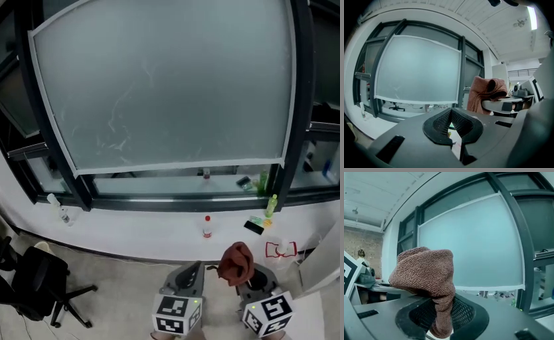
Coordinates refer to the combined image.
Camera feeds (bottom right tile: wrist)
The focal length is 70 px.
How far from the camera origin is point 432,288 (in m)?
0.063

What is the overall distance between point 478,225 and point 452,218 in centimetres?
42.2

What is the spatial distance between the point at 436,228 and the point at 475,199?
78.6 centimetres

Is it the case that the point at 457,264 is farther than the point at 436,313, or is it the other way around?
the point at 457,264

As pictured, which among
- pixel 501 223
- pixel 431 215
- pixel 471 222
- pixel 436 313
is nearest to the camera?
pixel 436 313

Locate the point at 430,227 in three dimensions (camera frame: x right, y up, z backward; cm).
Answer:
(-35.9, 54.9, -129.3)

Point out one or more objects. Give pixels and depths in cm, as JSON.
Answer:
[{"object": "cloth", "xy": [426, 274], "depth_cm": 6.5}]

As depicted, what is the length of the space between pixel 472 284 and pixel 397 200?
2582 millimetres

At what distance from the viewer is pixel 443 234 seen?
1.115 m

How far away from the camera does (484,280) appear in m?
0.766

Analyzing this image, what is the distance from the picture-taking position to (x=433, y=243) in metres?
1.219

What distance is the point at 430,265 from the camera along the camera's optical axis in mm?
70

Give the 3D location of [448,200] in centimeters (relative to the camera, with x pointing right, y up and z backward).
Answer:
(0.4, 109.1, -120.9)

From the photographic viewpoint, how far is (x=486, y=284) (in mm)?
748

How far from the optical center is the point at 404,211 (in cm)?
157.5

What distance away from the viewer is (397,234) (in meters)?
1.847

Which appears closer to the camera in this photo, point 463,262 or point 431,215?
point 463,262

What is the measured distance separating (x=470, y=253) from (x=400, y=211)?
2.140 m
